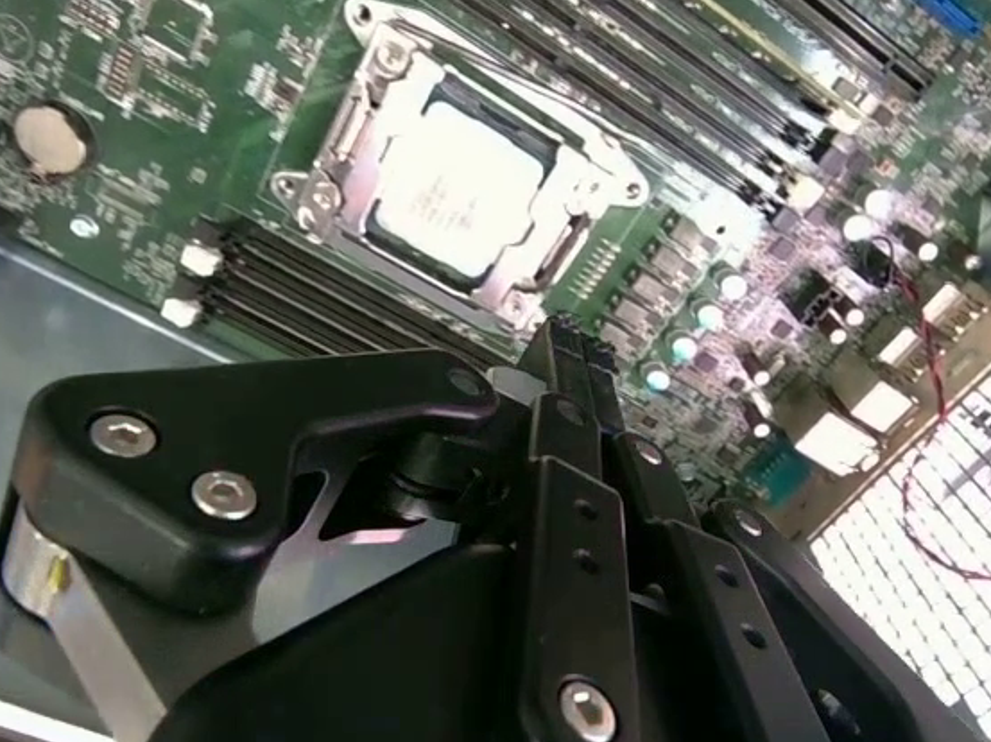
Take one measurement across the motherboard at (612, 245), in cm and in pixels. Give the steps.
Real span ≈ 31.5 cm
Endpoints: (27, 245), (981, 245)
Span in pixels = 981 - 27 = 954 px
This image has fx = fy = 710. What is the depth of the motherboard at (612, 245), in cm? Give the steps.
Depth = focal length * real span / span in pixels = 710 * 31.5 / 954 = 23.4 cm
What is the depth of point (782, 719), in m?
0.071
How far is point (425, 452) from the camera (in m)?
0.106
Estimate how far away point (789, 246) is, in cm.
23.2
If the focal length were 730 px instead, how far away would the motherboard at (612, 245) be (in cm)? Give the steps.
Depth = focal length * real span / span in pixels = 730 * 31.5 / 954 = 24.1 cm
